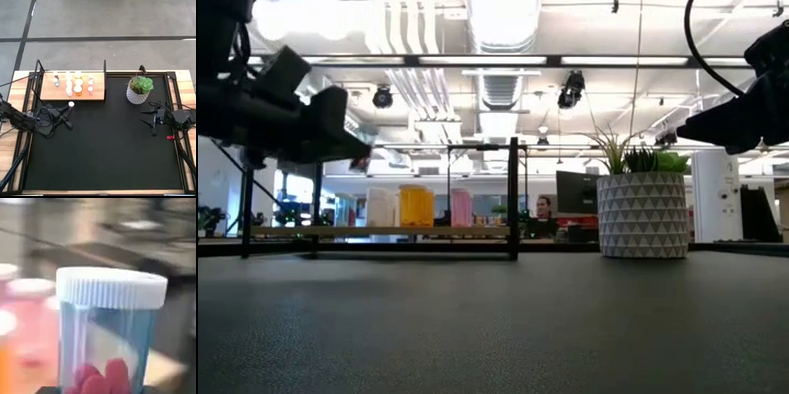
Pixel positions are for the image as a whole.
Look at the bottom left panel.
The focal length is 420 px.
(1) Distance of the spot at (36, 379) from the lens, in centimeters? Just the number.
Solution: 30.0
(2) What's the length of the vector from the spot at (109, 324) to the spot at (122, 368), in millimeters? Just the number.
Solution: 12
